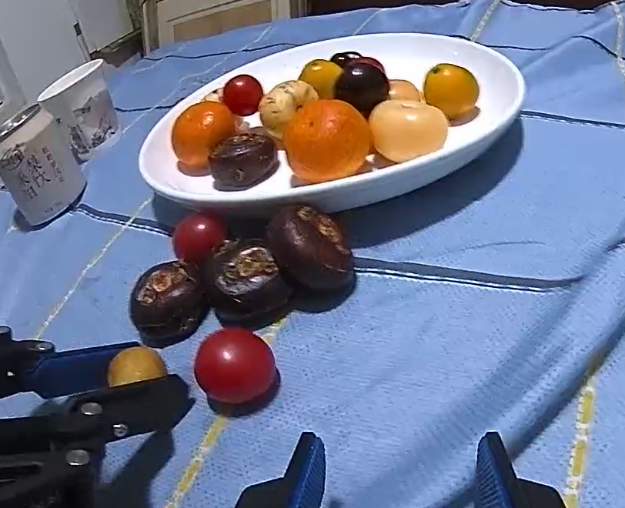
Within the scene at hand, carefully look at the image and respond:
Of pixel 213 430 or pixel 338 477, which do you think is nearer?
pixel 338 477

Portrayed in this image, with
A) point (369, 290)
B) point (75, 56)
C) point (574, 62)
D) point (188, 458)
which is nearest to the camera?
point (188, 458)

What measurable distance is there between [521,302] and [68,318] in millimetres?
246

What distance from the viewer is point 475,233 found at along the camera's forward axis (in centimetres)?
21.9

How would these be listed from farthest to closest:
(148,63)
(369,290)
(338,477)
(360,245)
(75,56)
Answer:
(75,56) → (148,63) → (360,245) → (369,290) → (338,477)

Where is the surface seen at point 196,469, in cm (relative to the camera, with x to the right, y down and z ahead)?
(-4.7, 7.9, 16.4)

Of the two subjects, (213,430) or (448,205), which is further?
(448,205)

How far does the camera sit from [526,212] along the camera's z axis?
0.222 meters

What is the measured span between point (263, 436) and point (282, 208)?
0.314 ft

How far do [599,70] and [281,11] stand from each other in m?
1.155

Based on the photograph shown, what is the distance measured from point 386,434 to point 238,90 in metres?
0.244

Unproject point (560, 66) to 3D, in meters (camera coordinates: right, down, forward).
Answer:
(0.199, -0.168, 0.341)

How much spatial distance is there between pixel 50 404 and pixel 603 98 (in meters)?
0.412

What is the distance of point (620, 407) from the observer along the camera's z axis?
133mm

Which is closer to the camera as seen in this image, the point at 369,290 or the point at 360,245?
the point at 369,290

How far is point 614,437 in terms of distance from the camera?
0.126 metres

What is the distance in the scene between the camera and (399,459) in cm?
14.5

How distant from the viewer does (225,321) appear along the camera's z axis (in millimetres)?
216

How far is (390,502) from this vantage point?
13.2 centimetres

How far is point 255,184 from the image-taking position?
0.933ft

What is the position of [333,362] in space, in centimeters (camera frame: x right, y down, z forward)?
(0.8, 4.3, 18.5)

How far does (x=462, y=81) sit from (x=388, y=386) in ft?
0.650

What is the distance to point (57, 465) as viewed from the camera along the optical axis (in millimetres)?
105
